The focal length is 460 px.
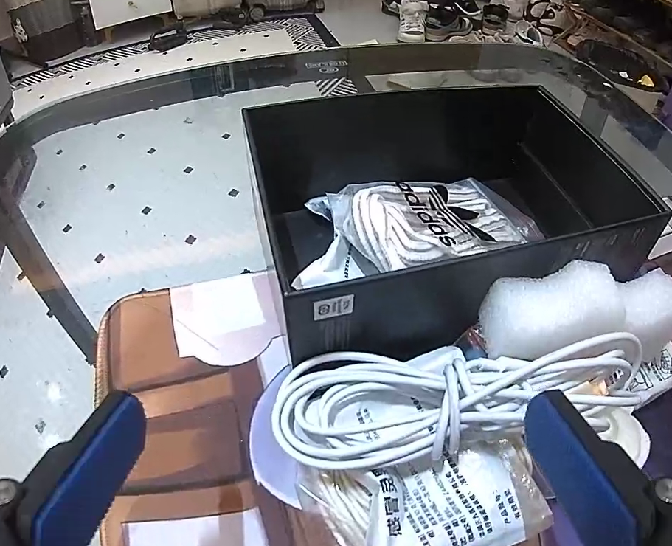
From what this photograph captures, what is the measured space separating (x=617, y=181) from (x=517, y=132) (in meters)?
0.078

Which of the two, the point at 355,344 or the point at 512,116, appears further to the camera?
the point at 512,116

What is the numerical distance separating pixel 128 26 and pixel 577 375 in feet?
6.706

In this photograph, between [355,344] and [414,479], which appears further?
[355,344]

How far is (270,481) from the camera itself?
0.163m

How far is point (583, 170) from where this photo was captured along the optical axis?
0.215m

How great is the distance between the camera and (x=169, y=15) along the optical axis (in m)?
1.584

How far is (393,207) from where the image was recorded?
20.1 cm

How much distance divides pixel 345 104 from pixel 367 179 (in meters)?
0.049

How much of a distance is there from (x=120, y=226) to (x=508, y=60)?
0.463 meters

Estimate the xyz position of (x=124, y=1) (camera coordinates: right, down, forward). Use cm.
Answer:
(-85.9, -108.8, 144.4)

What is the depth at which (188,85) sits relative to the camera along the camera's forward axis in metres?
0.405

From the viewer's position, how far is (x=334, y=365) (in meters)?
0.157

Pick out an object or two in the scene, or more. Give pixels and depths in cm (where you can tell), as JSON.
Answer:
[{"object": "printed pouch", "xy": [435, 516], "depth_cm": 12.4}, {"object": "foam roll", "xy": [560, 302], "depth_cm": 13.9}, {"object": "desk", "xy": [192, 155], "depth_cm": 33.4}, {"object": "open box", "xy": [457, 243], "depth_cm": 19.5}, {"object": "coiled cable", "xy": [413, 406]}]

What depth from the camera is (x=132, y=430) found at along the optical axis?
0.316 ft

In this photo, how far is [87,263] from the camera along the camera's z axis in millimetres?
258

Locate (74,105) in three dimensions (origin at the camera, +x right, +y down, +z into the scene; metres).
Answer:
(-0.265, -0.168, 0.379)

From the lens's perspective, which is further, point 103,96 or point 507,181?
point 103,96
